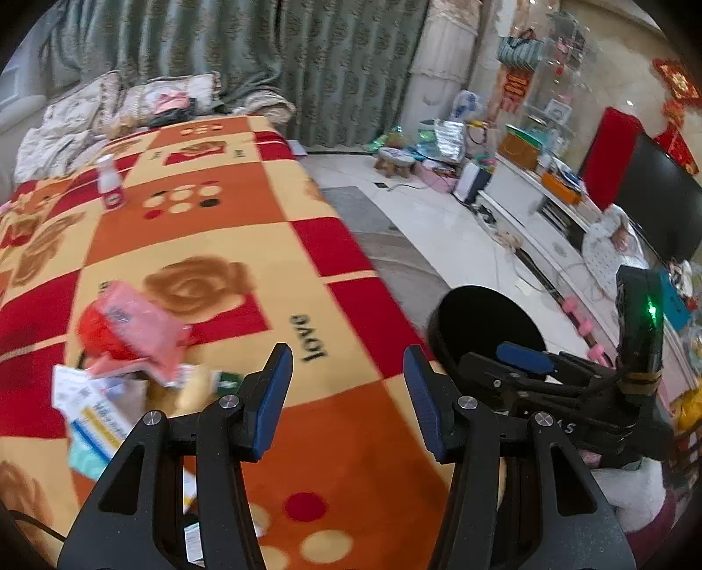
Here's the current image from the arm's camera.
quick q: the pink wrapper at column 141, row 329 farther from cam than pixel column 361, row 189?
No

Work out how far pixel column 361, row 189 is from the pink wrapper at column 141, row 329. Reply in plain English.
The 3D distance between pixel column 361, row 189 and the pink wrapper at column 141, row 329 comes to 62.0in.

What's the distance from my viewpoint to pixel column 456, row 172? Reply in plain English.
The camera depth at pixel column 456, row 172 is 72.8in.

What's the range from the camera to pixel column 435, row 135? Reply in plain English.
The camera is separated from pixel column 435, row 135 by 69.3in.

